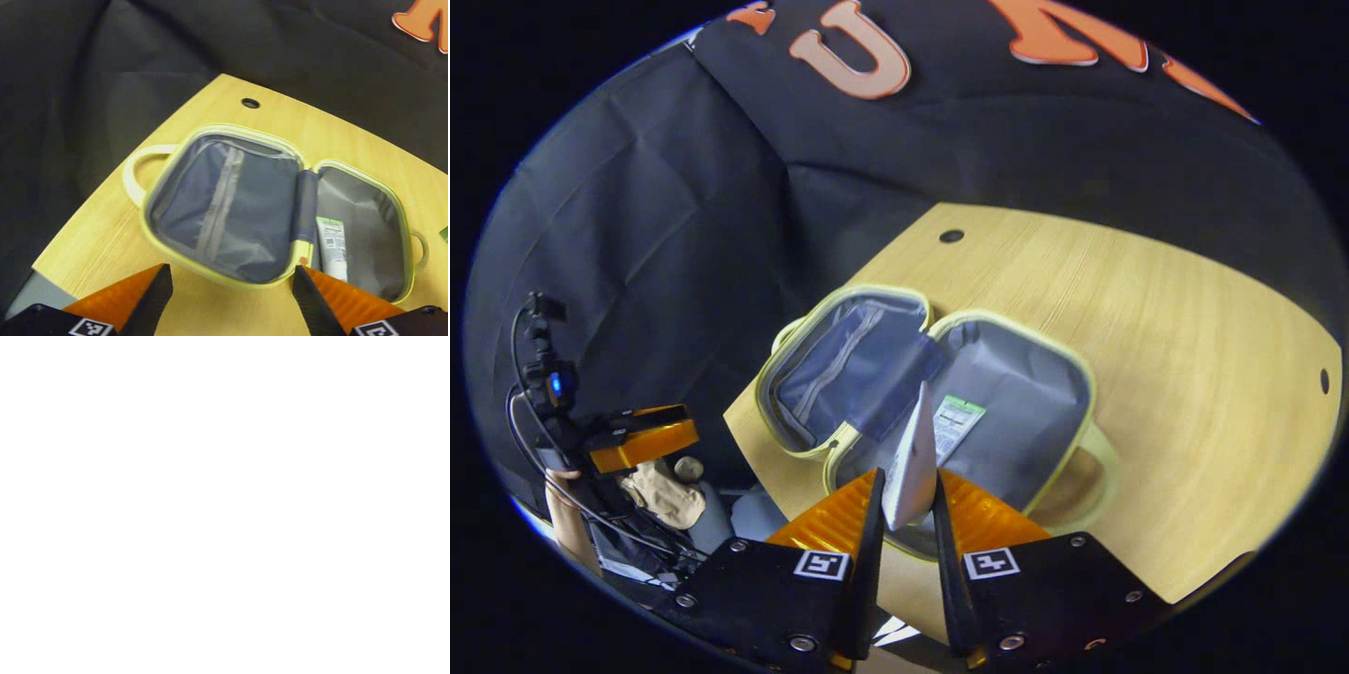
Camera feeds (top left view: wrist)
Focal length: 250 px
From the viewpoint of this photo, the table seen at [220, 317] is 28 cm away.
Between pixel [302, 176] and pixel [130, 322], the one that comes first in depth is pixel [130, 322].
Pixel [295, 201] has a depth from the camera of 39 cm.
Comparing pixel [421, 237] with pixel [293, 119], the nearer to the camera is pixel [421, 237].
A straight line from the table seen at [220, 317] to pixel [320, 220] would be 27 cm long.
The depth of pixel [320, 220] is 43 cm.
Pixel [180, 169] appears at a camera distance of 41 cm.
